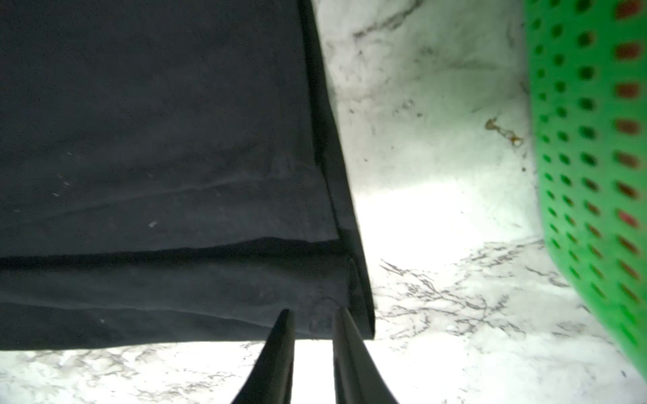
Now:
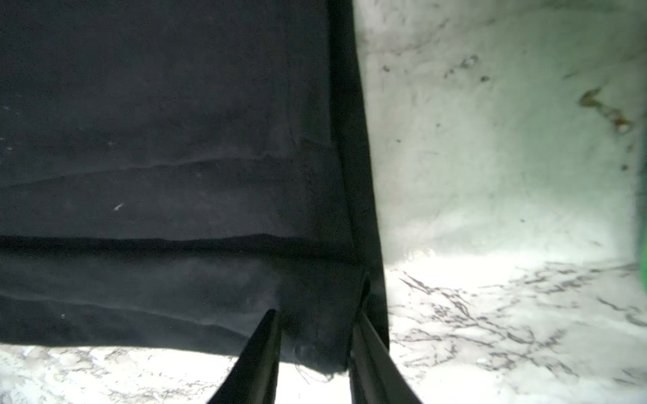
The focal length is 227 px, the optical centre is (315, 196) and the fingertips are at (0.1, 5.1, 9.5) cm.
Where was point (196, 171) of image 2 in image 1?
[216, 192]
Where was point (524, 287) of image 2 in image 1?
[471, 263]
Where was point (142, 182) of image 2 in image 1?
[172, 203]
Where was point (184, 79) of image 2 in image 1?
[207, 126]
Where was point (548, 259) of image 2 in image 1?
[485, 239]
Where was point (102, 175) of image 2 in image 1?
[140, 200]
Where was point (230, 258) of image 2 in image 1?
[244, 260]
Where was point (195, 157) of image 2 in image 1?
[217, 181]
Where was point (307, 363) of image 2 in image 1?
[320, 333]
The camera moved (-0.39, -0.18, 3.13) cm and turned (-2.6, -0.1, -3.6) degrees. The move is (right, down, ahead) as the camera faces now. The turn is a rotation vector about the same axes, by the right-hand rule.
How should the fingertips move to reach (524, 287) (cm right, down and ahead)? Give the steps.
In image 1: (471, 263)
Lens distortion: small
Without the rotation = (471, 263) rotated by (2.6, 0.1, 3.6) degrees = (465, 262)
Parallax in x = 465 - 524 = -59 px
Pixels from centre = 465 - 315 = 150 px
Depth = (focal length * move right - pixels from centre * move ahead) / parallax = (227 * (-0.39) - 150 * 3.13) / (-59) = (-88.53 - 469.5) / (-59) = -558.03 / (-59) = 9.5 cm
Right of the camera: about 8.7 cm
Down from the camera: about 3.5 cm
From the fingertips = (right, down, depth) - fingertips = (8.7, 3.5, 9.5) - (0.1, 5.1, 9.5) = (8.6, -1.6, 0.0) cm
If I closed now, would that point be between the fingertips? no
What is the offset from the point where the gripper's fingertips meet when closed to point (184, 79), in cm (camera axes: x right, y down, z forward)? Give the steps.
In image 1: (207, 126)
Lens distortion: small
Without the rotation = (207, 126) rotated by (2.6, 0.1, 3.6) degrees = (211, 108)
Parallax in y = 108 - 79 = 29 px
Pixels from centre = 108 - 196 = -88 px
Depth = (focal length * move down - pixels from centre * move ahead) / parallax = (227 * (-0.18) - (-88) * 3.13) / 29 = (-40.86 - (-275.44)) / 29 = 234.58 / 29 = 8.1 cm
Right of the camera: about -4.7 cm
Down from the camera: about -3.9 cm
From the fingertips = (right, down, depth) - fingertips = (-4.7, -3.9, 8.1) - (0.1, 5.1, 9.5) = (-4.8, -9.0, -1.4) cm
If I closed now, would that point be between the fingertips? no
